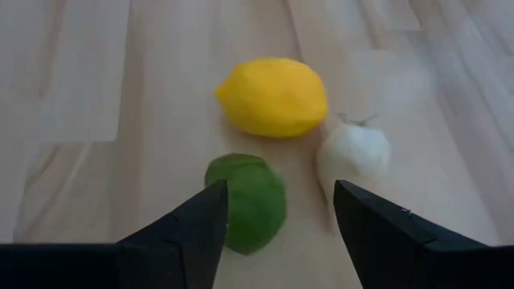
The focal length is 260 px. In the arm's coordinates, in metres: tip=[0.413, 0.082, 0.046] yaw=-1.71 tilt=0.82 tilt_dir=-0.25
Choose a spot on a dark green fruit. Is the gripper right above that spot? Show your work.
Dark green fruit: pixel (250, 201)
Spot straight below the gripper: (274, 205)
Offset right in the picture ~ -0.012 m
Offset up in the picture ~ 0.000 m
Picture right, in the arm's axes = (cos(yaw), sin(yaw)) = (cos(-1.71), sin(-1.71)) = (-0.139, -0.990)
Picture up, in the arm's axes = (-sin(yaw), cos(yaw)) = (0.990, -0.139)
Move = offset right * picture right + offset up * picture up = -0.012 * (-0.139, -0.990) + 0.000 * (0.990, -0.139) = (0.002, 0.012) m
Goal = tip + move = (0.413, 0.082) + (0.002, 0.012) = (0.415, 0.094) m
Length of the move = sqrt(0.002**2 + 0.012**2) = 0.012 m
Lined up (within 0.02 m)? 0.012 < 0.02, so yes
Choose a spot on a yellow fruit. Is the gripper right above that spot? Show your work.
Yellow fruit: pixel (273, 96)
Spot straight below the gripper: (274, 205)
Offset right in the picture ~ -0.001 m
Offset up in the picture ~ 0.057 m
Picture right, in the arm's axes = (cos(yaw), sin(yaw)) = (cos(-1.71), sin(-1.71)) = (-0.139, -0.990)
Picture up, in the arm's axes = (-sin(yaw), cos(yaw)) = (0.990, -0.139)
Move = offset right * picture right + offset up * picture up = -0.001 * (-0.139, -0.990) + 0.057 * (0.990, -0.139) = (0.057, -0.007) m
Goal = tip + move = (0.413, 0.082) + (0.057, -0.007) = (0.470, 0.075) m
Length of the move = sqrt(0.057**2 + (-0.007)**2) = 0.057 m
Lined up (within 0.02 m)? 0.057 >= 0.02, so no
